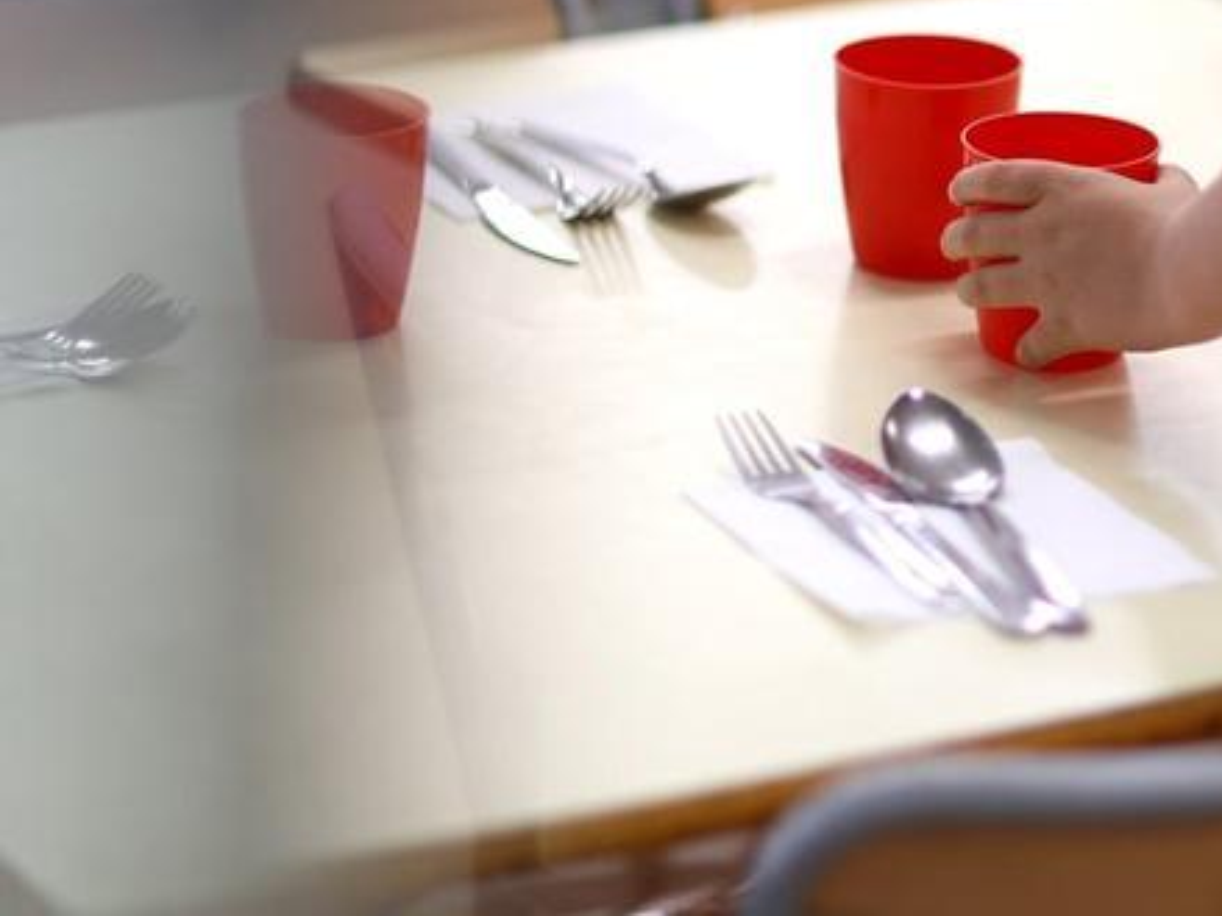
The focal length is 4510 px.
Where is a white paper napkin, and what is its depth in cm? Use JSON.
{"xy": [1028, 505], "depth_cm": 159.4}
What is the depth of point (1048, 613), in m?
1.508
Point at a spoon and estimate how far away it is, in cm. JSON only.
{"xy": [972, 491], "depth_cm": 159.0}
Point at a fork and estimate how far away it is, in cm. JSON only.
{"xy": [825, 505], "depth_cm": 157.5}
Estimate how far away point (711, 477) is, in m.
1.605
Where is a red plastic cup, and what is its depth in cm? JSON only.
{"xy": [1061, 148], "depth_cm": 177.9}
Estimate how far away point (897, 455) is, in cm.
160.9
